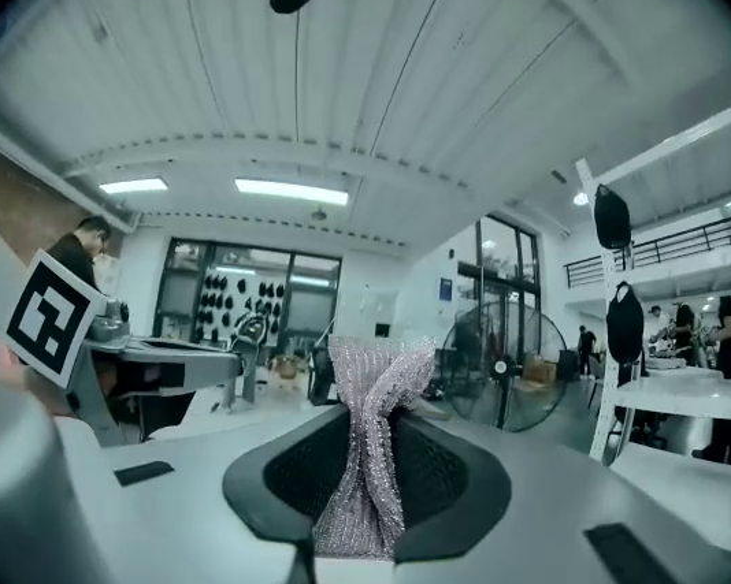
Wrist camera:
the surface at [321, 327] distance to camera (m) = 3.46
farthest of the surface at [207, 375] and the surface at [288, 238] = surface at [288, 238]
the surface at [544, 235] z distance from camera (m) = 4.87
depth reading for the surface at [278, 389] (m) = 2.66
